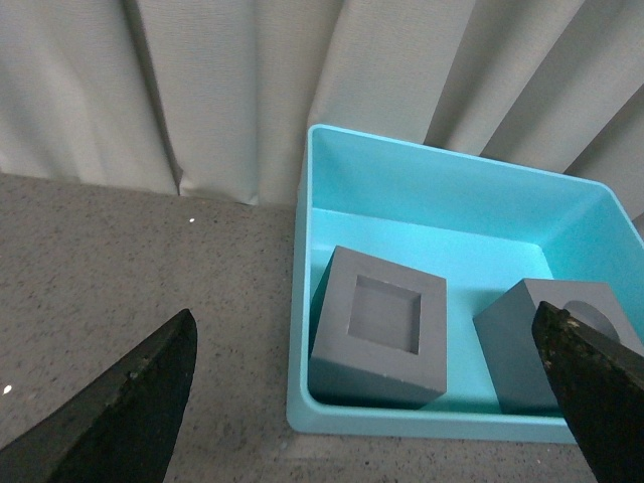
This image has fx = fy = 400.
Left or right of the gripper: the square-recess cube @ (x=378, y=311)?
right

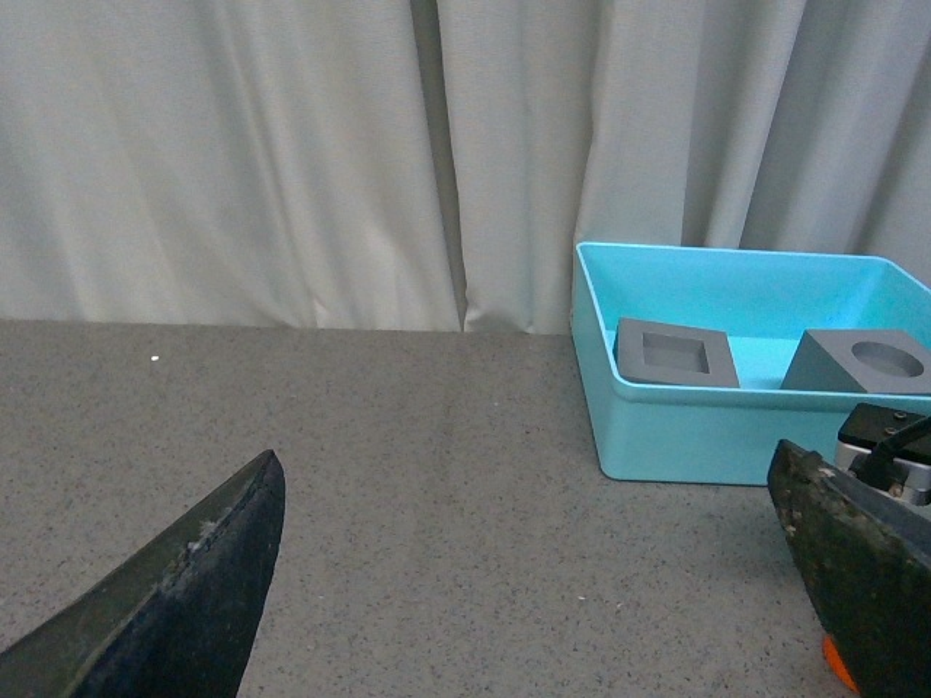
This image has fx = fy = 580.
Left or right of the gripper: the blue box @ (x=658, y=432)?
right

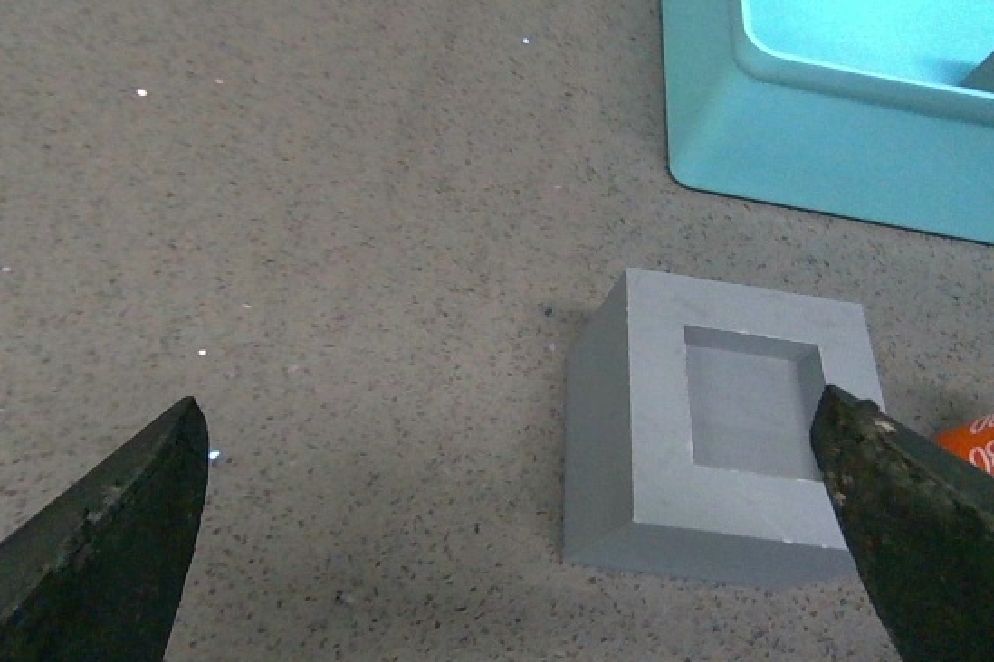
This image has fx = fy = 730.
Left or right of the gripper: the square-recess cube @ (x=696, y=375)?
right

